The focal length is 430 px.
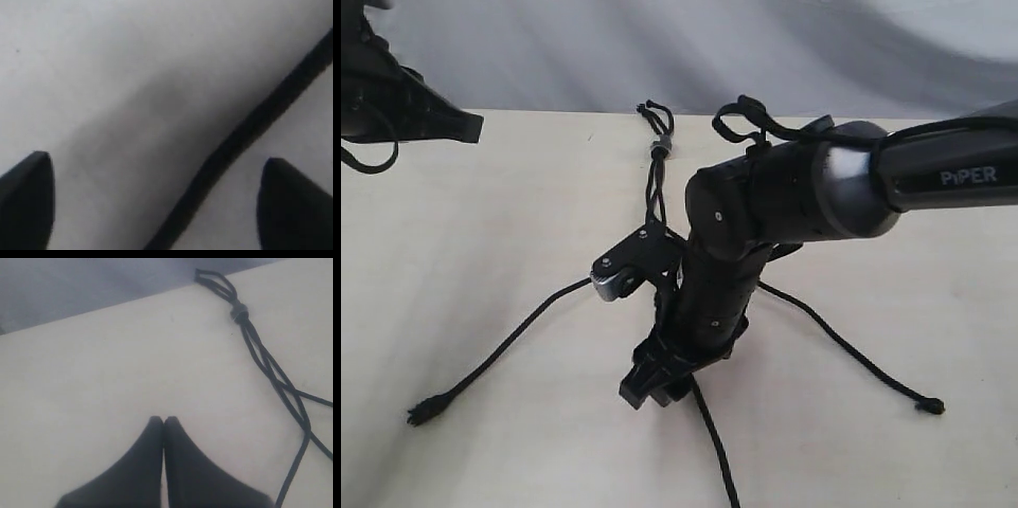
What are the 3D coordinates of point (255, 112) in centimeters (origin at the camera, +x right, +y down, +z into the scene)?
(2.8, -0.4, 13.4)

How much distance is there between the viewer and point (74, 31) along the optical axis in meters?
0.130

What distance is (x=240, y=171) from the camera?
0.462ft

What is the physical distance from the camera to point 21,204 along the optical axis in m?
0.095

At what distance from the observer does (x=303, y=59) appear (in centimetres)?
12.9

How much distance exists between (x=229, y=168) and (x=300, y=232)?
0.046 meters

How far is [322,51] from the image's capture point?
5.01 inches

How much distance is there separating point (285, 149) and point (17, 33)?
0.092m

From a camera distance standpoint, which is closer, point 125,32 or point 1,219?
point 1,219

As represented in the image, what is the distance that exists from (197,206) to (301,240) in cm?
5.1

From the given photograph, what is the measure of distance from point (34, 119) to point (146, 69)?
0.041 meters

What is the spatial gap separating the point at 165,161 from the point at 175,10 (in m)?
0.048

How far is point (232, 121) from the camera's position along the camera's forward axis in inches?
5.36

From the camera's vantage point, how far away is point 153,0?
4.99 inches

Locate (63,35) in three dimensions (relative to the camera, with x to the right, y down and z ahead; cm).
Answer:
(-3.2, -2.8, 13.1)

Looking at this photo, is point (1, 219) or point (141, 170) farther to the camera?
point (141, 170)

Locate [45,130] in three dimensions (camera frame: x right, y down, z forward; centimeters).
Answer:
(-4.0, 0.2, 13.9)

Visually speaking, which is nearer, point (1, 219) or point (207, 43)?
point (1, 219)

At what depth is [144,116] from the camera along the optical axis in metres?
0.137

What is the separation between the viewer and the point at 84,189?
0.145m
